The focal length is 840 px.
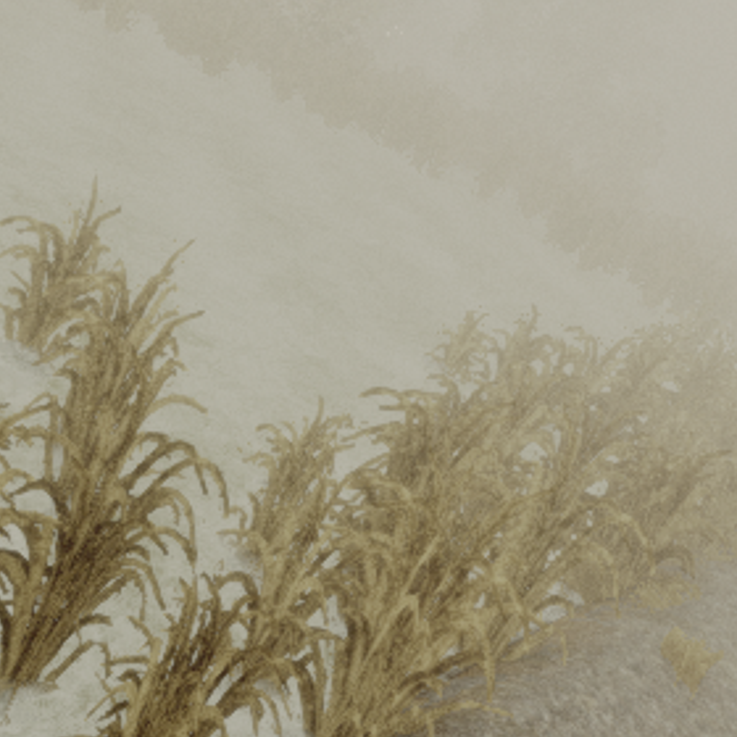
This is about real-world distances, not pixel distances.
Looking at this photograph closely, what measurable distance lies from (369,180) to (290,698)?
14.4 metres

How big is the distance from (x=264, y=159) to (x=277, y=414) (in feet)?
28.6

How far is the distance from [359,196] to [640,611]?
1162cm

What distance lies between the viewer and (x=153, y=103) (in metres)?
15.2

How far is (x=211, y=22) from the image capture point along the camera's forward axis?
19.0 m

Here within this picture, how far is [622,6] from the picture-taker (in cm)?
2979

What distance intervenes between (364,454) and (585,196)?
13.9 meters

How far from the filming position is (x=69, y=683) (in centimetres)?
489

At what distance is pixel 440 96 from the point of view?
83.7 feet

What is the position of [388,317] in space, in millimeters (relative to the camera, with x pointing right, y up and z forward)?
(267, 831, 12098)

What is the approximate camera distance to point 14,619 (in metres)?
3.95

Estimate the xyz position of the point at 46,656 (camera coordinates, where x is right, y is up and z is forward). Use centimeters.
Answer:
(-150, -128, 417)

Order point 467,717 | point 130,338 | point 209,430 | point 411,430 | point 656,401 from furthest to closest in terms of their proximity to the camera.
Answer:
point 656,401 > point 209,430 > point 411,430 > point 130,338 > point 467,717

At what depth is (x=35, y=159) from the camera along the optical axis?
10.5 metres

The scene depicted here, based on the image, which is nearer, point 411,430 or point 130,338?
point 130,338

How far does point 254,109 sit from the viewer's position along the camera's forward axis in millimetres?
18811

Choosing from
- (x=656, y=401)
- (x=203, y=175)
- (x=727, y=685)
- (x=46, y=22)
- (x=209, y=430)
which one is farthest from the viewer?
(x=46, y=22)

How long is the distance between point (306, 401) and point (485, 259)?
9.71 metres

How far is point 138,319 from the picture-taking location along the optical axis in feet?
17.8

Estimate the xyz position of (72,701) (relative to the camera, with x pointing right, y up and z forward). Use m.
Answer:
(-1.58, -1.70, 4.82)

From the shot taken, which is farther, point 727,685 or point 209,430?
point 209,430

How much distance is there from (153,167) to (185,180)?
0.52 meters
